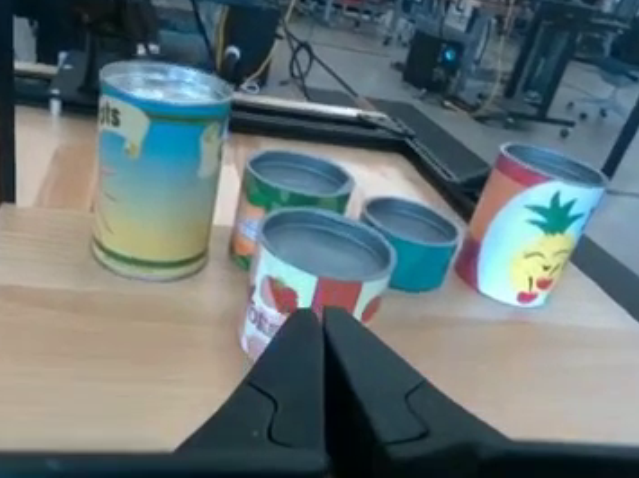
Find the distance between the spot at <29, 279> and the camera. Report lengths in meters. Leave out the unit.

0.282

Depth difference? the spot at <616, 394> vs. the spot at <47, 362>. Report lengths in meters. Leave out the unit.

0.075

How much distance separates the camera from the spot at <533, 288>, in meters? Leave out the unit.

0.365

